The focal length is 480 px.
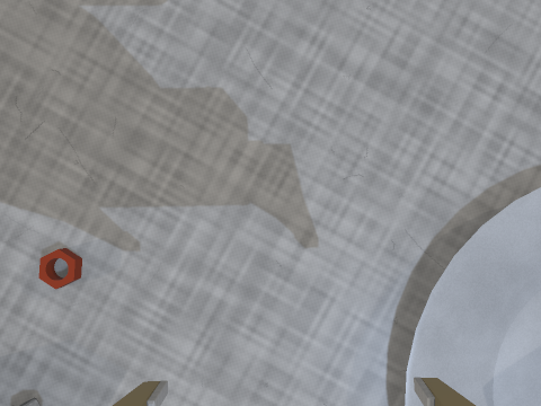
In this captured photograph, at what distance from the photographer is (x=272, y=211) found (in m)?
0.234

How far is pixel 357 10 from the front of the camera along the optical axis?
23.5cm

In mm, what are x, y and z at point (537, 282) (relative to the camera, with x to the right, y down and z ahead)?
(126, 38, 225)

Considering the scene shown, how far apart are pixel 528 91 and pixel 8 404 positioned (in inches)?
11.48

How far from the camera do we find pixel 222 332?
0.765ft

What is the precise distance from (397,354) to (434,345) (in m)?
0.022

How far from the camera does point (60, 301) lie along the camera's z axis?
23.5cm

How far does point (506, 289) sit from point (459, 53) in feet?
0.379

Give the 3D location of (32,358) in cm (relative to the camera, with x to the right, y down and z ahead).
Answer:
(-11.3, 7.4, 23.5)

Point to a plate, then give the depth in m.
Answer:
(535, 290), 0.226 m

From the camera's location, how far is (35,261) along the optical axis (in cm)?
23.6

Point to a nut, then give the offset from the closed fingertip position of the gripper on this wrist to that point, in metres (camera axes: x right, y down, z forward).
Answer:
(50, 271), offset (-0.109, -0.021, 0.090)

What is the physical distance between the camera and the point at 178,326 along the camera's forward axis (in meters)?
0.234

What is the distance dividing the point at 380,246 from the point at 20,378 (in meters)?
0.182

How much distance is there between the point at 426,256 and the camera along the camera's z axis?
0.761ft

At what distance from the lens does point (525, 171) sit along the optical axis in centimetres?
23.2
